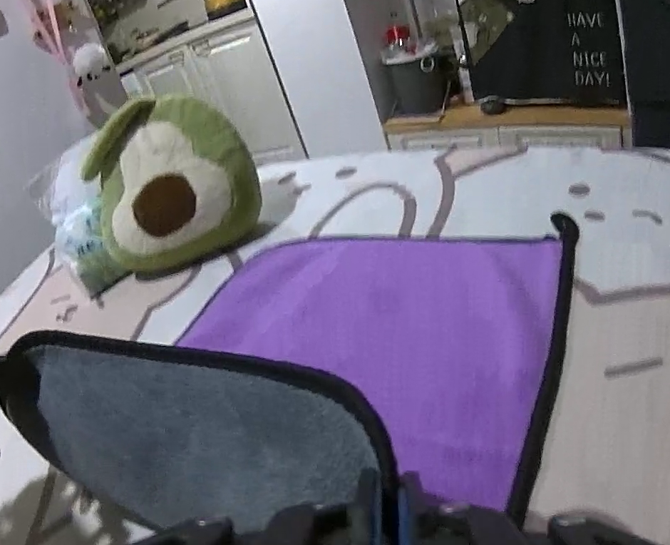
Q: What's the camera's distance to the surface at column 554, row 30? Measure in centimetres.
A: Around 172.1 centimetres.
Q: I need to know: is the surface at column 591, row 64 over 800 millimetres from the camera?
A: Yes.
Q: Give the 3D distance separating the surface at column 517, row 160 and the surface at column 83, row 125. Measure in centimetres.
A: Around 105.6 centimetres.
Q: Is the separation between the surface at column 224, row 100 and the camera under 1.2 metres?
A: No.
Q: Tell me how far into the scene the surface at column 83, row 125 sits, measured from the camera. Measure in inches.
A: Around 45.5 inches.
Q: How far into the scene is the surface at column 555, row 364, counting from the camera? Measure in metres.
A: Around 0.276 metres.
